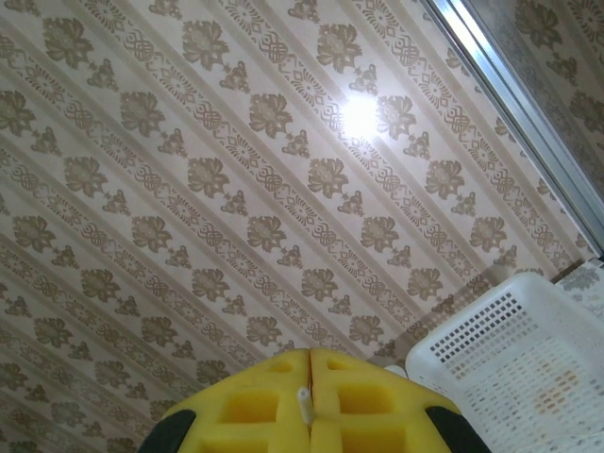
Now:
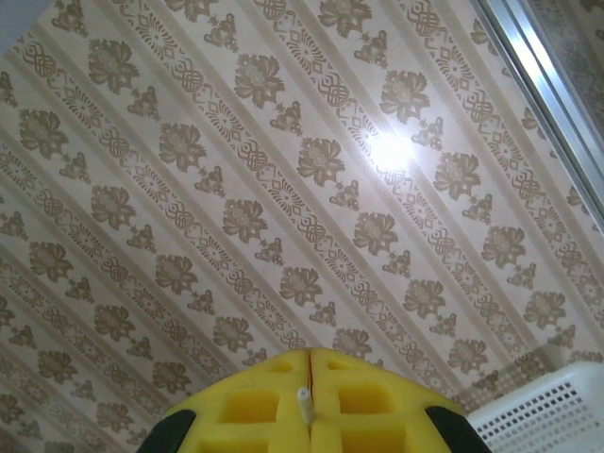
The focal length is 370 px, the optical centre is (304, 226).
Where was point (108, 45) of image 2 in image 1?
[60, 23]
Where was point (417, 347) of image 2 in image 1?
[378, 280]
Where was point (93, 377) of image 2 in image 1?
[87, 338]
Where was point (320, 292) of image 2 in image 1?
[284, 237]
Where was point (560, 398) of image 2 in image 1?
[503, 308]
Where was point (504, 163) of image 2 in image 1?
[435, 102]
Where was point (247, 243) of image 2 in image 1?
[212, 197]
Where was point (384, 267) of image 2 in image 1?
[339, 208]
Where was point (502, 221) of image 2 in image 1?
[440, 155]
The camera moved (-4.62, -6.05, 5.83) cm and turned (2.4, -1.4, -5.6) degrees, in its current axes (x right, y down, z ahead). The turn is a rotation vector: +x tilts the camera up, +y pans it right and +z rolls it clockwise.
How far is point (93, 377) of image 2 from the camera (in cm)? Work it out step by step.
Same point in image 1: (87, 338)
Lens distortion: small
With the camera's turn undone = (87, 338) rotated by (-2.4, 1.4, 5.6) degrees = (86, 332)
Disparity in y = 332 - 377 = -45 px
Pixels from centre = 332 - 226 = 106 px
Depth = (focal length × move down - pixels from centre × move ahead) / disparity = (370 × (-6.05) - 106 × 5.83) / (-45) = (-2238.5 - 617.98) / (-45) = -2856.48 / (-45) = 63.5 cm
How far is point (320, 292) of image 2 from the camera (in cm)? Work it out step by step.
Same point in image 1: (284, 237)
Lens distortion: small
With the camera's turn undone = (284, 237) rotated by (-2.4, 1.4, 5.6) degrees = (291, 251)
Disparity in y = 251 - 292 = -41 px
Pixels from centre = 251 - 226 = 25 px
Depth = (focal length × move down - pixels from centre × move ahead) / disparity = (370 × (-6.05) - 25 × 5.83) / (-41) = (-2238.5 - 145.75) / (-41) = -2384.25 / (-41) = 58.2 cm
